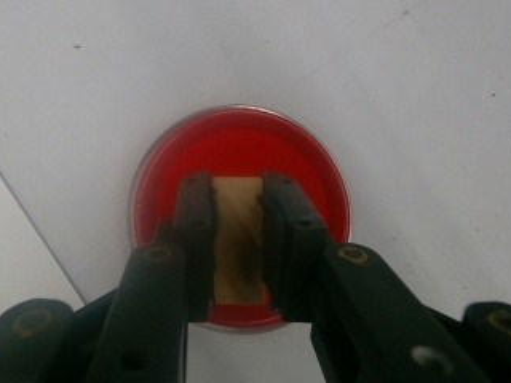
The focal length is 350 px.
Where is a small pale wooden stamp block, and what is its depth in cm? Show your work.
Pixel: (240, 243)
Edge pixels: (239, 177), (241, 305)
Size in the image = √((241 - 239)² + (305 - 177)²) = 128 px
True size ≈ 3.4 cm
Depth = focal length × true size / size in the image = 350 × 3.4 / 128 = 9.3 cm
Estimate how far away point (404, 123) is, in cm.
14.7
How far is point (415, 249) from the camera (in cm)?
14.0
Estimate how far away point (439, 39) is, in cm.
15.5
